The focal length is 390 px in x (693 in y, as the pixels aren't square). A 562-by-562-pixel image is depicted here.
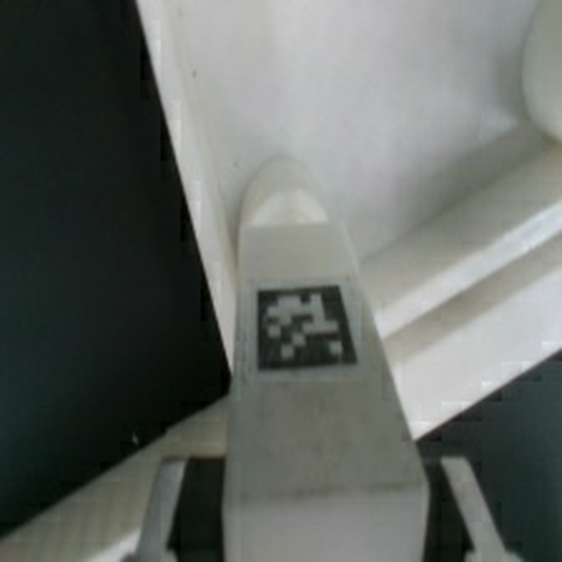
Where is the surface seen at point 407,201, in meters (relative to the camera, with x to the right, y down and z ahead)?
(0.050, -0.017, 0.160)

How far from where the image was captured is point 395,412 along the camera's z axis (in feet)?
0.227

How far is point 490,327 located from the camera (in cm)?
14.5

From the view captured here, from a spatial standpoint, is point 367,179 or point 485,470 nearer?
point 367,179

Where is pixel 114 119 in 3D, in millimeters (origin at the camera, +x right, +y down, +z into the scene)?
(-60, -31, 140)

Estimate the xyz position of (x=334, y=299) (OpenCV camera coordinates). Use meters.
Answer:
(0.011, 0.003, 0.088)

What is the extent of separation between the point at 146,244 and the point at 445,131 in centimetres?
11.8

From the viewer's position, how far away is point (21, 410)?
159 mm

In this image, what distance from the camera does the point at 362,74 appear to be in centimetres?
14.7

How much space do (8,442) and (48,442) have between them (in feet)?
0.051

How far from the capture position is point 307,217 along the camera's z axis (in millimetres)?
129

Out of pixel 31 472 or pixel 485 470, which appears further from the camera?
pixel 485 470

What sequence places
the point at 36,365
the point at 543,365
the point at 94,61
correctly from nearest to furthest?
the point at 94,61
the point at 36,365
the point at 543,365

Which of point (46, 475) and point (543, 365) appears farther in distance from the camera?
point (543, 365)

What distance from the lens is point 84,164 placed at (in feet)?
0.466

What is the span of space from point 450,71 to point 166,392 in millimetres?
133

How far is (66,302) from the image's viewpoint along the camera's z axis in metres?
0.152

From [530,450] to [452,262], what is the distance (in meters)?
0.098

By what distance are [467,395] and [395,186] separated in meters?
0.052

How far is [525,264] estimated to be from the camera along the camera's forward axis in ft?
0.466

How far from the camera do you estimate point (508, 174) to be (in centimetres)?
16.2

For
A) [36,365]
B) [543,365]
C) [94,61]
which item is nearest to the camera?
[94,61]

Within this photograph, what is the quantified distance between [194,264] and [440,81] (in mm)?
102
